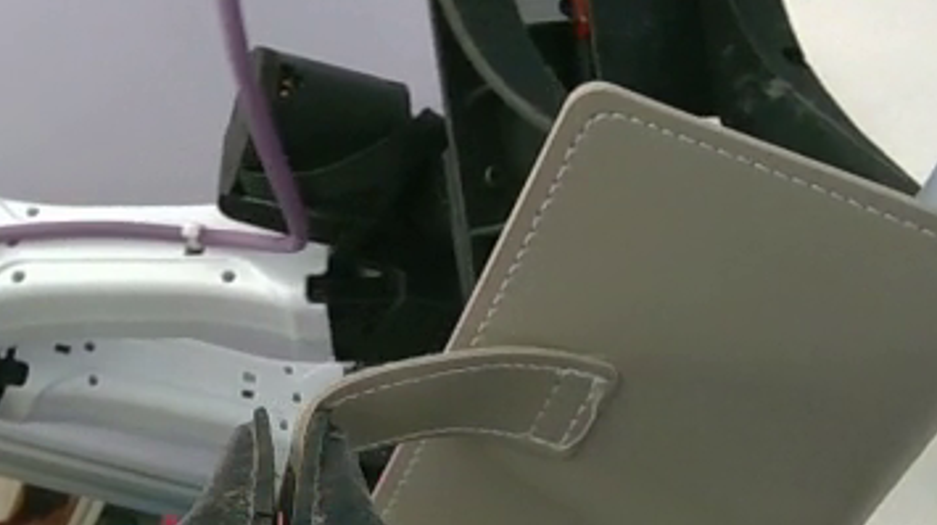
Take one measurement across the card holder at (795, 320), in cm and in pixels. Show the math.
Physical size ≈ 8.2 cm
Edges: (507, 230), (897, 479)
Apparent size = √((897 − 507)² + (479 − 230)²) = 463 px
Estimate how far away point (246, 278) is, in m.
0.44
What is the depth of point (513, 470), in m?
0.18
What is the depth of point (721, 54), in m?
0.31
